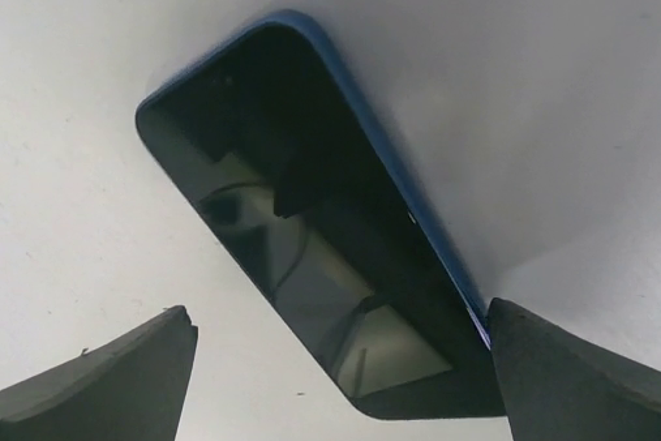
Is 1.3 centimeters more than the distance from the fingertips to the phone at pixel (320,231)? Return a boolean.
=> false
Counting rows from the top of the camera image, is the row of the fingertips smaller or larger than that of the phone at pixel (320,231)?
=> larger
